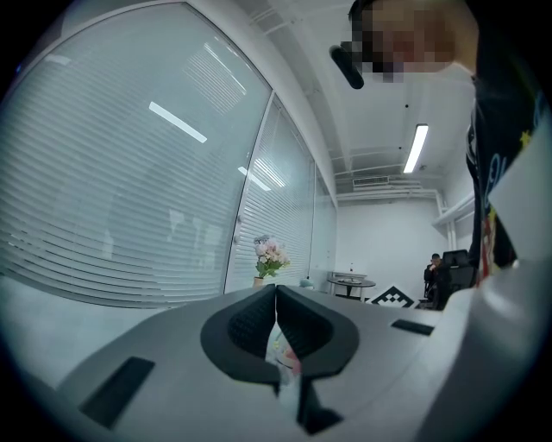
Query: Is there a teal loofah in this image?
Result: Nope.
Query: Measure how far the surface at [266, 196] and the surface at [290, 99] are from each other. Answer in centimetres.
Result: 125 centimeters.
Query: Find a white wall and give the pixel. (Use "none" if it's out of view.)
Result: [389, 232]
